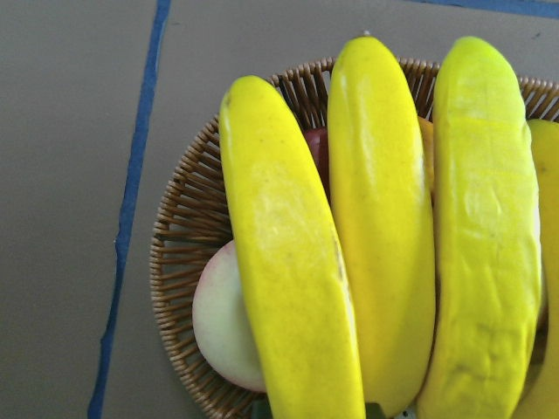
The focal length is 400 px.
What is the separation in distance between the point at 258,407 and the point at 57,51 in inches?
10.65

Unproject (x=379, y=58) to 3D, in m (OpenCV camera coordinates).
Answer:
(0.042, -0.063, 0.171)

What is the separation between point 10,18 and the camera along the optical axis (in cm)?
28.4

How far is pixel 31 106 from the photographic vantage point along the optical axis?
11.07 inches

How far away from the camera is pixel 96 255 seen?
275 millimetres

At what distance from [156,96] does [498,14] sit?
228 millimetres

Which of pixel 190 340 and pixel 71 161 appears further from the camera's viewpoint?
pixel 71 161

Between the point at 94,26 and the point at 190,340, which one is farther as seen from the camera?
the point at 94,26

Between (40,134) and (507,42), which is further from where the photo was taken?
(40,134)

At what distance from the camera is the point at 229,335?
183 millimetres

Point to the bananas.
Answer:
[375,243]

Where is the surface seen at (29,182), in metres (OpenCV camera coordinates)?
(-0.175, -0.018, 0.281)

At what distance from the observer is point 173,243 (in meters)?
0.236

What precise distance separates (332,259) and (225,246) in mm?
87

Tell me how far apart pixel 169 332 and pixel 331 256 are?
5.23 inches

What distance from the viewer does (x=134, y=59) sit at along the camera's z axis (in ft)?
0.903

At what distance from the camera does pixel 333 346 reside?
0.128 metres

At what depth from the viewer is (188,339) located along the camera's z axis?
23.0 centimetres
